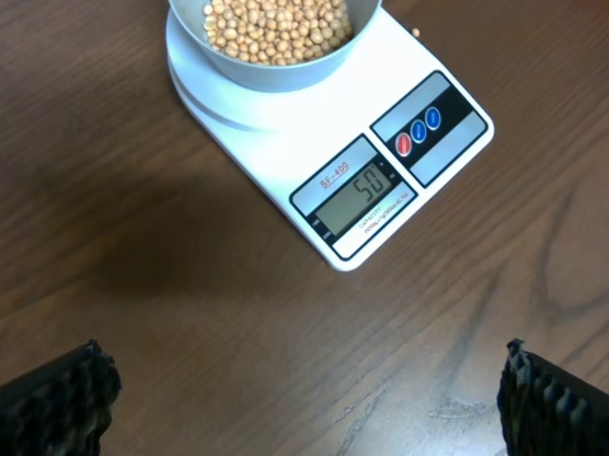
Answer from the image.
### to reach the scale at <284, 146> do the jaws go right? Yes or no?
no

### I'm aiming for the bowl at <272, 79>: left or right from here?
left

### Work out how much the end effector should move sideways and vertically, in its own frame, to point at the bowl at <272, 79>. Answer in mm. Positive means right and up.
(-21, 46)

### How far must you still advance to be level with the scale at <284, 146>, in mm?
190

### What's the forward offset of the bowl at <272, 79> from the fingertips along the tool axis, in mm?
170

